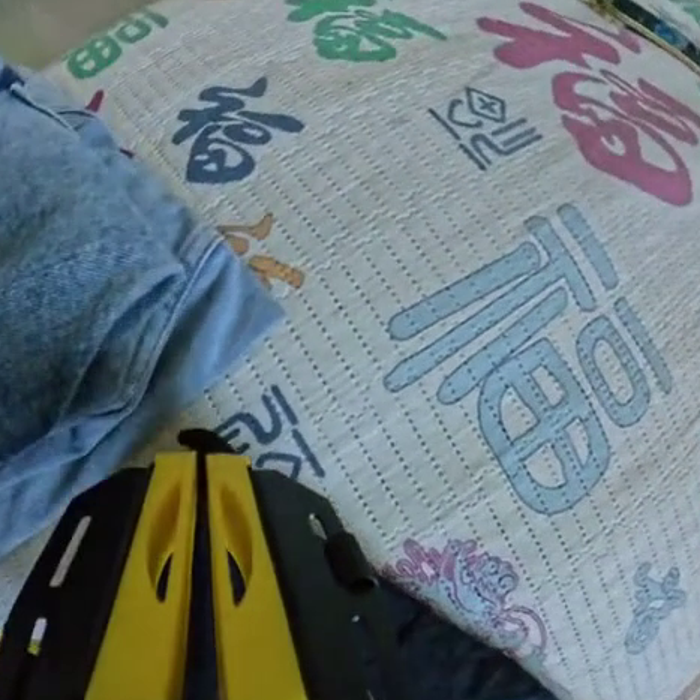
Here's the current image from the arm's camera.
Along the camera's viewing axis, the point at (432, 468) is 8.1 inches out.
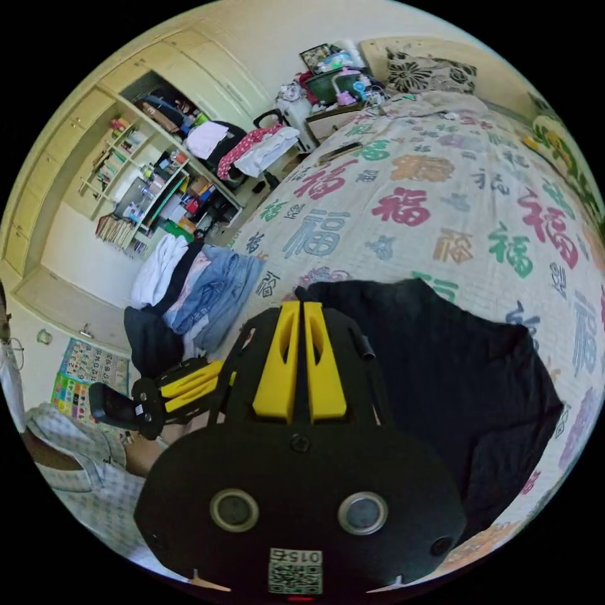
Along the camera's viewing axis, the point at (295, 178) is 23.2 inches out.
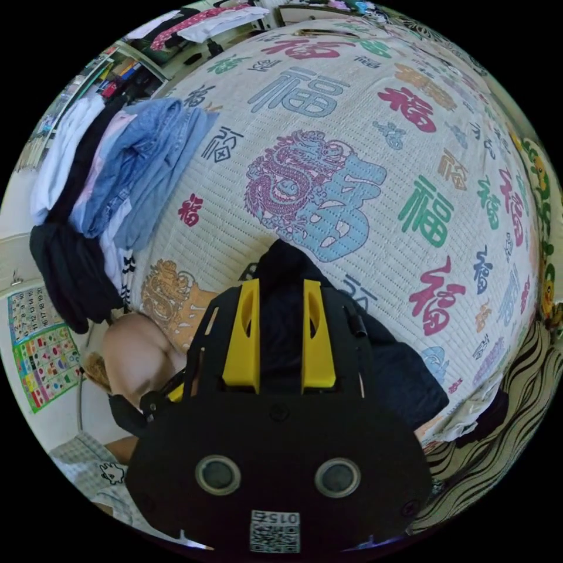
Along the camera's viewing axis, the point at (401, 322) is 7.6 inches out.
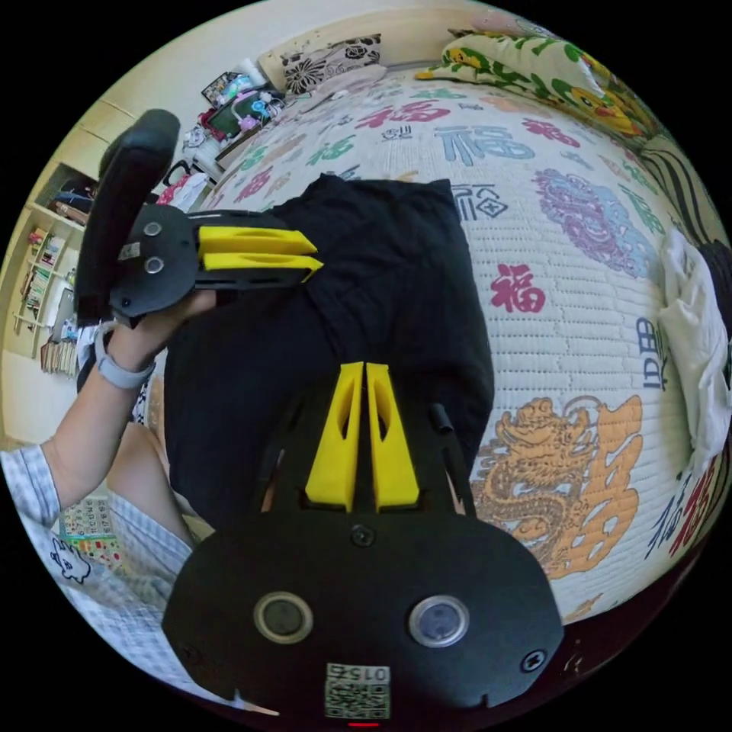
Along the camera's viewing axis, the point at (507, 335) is 5.3 inches out.
